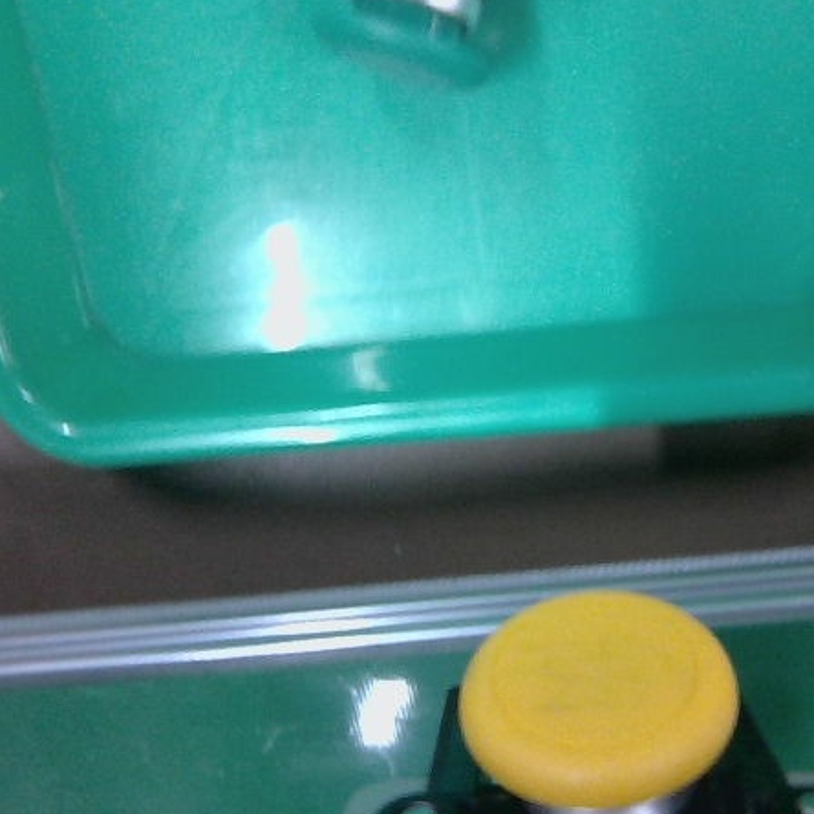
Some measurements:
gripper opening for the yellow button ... 39 millimetres
